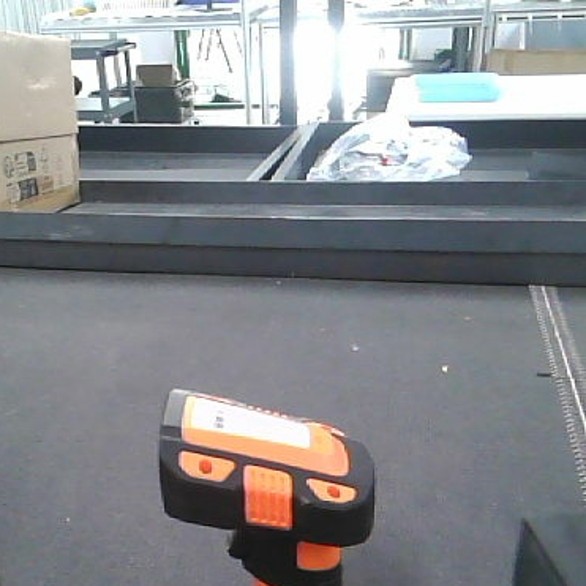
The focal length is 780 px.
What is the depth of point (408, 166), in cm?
158.2
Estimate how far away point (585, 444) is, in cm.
62.8
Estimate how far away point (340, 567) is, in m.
0.389
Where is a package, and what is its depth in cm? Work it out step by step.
Pixel: (381, 149)
Edges: (330, 146), (466, 146)
Size in pixels = 466 - 330 = 136 px
Physical size ≈ 29.2 cm
Depth = focal length · physical size / size in pixels = 780 · 29.2 / 136 = 167.5 cm
